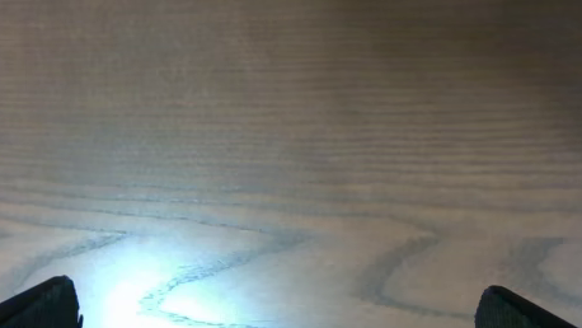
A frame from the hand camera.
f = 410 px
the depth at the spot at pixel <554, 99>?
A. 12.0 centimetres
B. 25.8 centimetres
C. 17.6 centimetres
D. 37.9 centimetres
B
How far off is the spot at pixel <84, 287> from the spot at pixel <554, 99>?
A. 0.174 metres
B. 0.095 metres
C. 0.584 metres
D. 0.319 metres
D
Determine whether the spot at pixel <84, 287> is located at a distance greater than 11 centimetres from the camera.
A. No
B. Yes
B
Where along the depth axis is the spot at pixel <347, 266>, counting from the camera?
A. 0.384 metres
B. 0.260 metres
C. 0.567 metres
B
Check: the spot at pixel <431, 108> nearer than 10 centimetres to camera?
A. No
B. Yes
A
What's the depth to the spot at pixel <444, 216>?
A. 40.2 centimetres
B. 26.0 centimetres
B
